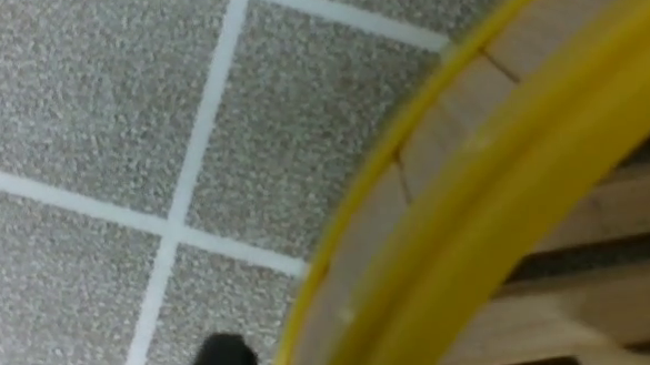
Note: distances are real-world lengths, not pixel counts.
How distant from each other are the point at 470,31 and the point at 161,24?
4.2 cm

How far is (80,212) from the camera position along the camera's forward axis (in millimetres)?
144

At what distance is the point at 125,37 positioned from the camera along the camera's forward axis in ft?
0.451

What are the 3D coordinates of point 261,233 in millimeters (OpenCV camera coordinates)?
(-9, 7, 144)

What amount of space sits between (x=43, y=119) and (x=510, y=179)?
7.9 centimetres

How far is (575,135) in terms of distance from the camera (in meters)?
0.082

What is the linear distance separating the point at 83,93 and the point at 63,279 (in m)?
0.028

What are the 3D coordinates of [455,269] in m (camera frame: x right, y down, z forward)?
(0.011, 0.007, 0.086)

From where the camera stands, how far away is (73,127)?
14.1 centimetres

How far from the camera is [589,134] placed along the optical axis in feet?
0.269

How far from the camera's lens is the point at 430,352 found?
88 millimetres

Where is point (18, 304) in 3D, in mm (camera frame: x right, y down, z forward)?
(-45, 18, 147)

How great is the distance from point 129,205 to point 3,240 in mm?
19

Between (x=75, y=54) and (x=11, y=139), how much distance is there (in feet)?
0.051

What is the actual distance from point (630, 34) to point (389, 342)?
0.033m

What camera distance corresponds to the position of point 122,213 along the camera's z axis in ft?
0.471

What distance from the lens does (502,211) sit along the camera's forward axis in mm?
84

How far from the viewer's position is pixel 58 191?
0.143m
